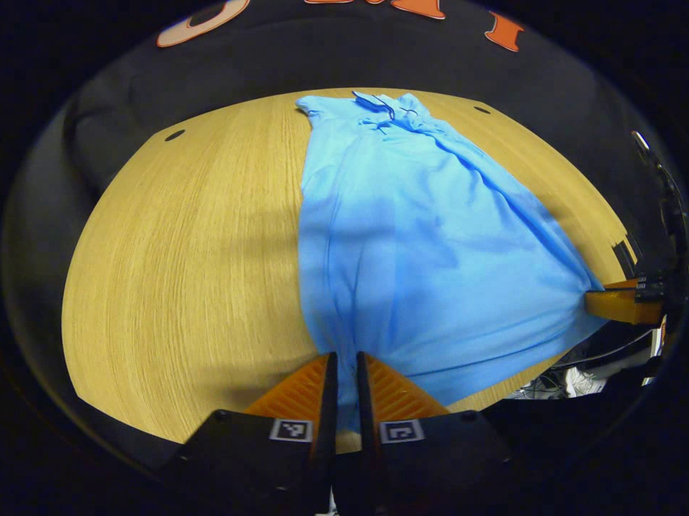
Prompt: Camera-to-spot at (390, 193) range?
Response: 20.5 cm

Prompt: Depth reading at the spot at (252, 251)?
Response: 18.3 cm

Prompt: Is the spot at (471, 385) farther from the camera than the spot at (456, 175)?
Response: no

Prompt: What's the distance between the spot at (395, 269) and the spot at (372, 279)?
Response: 1.8 cm

